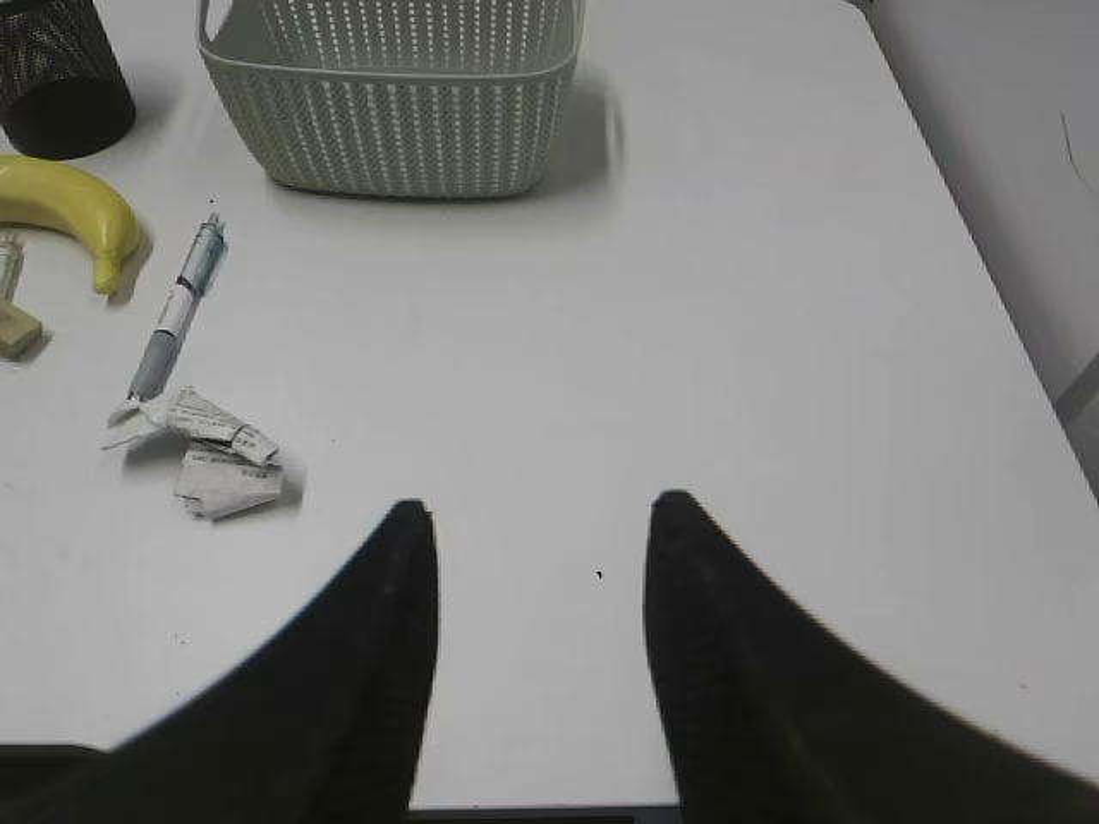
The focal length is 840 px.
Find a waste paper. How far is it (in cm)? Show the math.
Location: (208, 460)
Opposite edges: (175, 486), (228, 414)
Span in pixels = √((228 - 175)² + (486 - 414)²) = 89 px
Physical span ≈ 3.8 cm
Distance = focal length · physical span / span in pixels = 840 · 3.8 / 89 = 35.9 cm
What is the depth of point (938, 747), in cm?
6.3
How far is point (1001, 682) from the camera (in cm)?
33.3
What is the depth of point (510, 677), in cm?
33.0
